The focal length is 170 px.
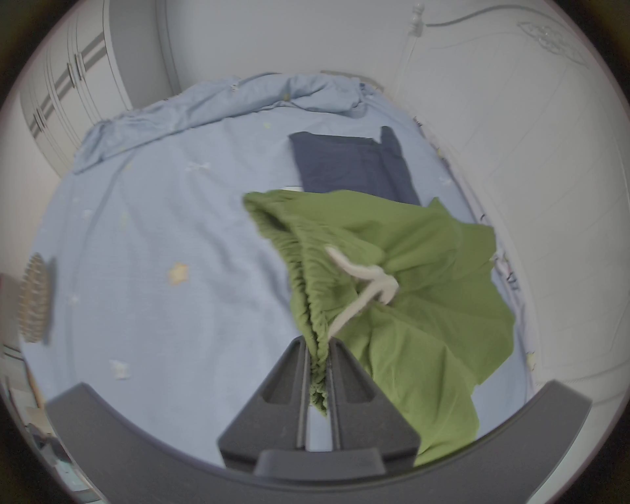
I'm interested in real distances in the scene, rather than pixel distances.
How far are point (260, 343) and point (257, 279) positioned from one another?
8.2 centimetres

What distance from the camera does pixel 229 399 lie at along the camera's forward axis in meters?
0.15

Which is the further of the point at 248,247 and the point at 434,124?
the point at 434,124

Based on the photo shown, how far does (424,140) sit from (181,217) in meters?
0.72

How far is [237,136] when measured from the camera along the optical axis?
356 millimetres

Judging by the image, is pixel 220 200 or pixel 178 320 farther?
pixel 220 200

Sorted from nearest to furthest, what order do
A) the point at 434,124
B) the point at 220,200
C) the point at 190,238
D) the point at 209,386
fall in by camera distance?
the point at 209,386 < the point at 190,238 < the point at 220,200 < the point at 434,124

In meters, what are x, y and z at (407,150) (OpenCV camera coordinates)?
(0.269, -0.290, 0.411)

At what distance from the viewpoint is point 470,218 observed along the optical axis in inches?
12.68

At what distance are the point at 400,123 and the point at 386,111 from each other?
0.288 ft

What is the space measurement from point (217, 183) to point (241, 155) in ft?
0.30

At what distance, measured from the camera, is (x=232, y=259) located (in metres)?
0.23

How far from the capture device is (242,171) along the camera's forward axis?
0.30m

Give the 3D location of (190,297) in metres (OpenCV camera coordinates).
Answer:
(-0.167, 0.062, 0.196)

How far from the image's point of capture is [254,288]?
21.1 cm

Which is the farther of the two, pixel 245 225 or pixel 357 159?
pixel 357 159

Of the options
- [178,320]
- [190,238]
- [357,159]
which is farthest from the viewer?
[357,159]

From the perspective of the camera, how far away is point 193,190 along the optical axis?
27.0 centimetres

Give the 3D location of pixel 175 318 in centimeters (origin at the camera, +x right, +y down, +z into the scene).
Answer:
(-18.6, 9.0, 18.0)

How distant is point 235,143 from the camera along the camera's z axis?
13.46 inches

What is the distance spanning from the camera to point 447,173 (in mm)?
397

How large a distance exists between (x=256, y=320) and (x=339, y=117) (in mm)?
585

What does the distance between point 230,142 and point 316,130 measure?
0.22 m
